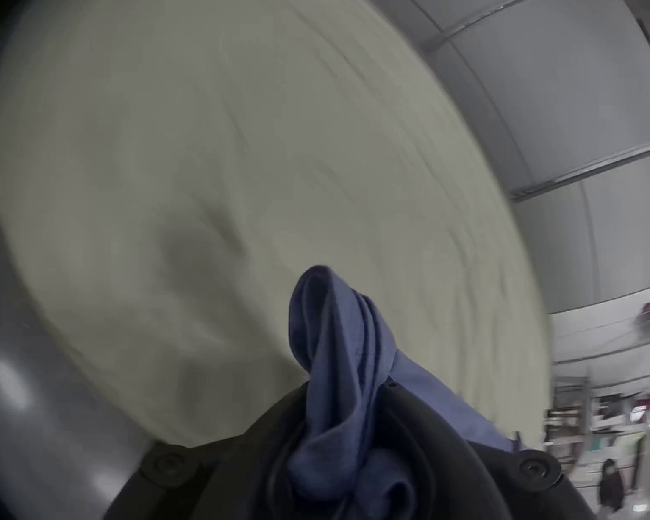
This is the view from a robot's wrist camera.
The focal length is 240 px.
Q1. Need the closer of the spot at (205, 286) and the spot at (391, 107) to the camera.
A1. the spot at (205, 286)

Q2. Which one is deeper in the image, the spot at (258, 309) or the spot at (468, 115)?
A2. the spot at (468, 115)

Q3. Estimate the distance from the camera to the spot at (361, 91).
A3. about 254 millimeters

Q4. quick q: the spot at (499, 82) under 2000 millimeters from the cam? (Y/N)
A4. Y

